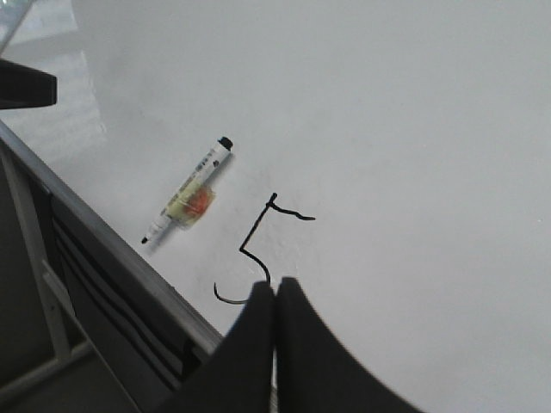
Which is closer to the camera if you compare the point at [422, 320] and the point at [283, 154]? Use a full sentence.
Of the point at [422, 320] and the point at [283, 154], the lower depth value goes to the point at [422, 320].
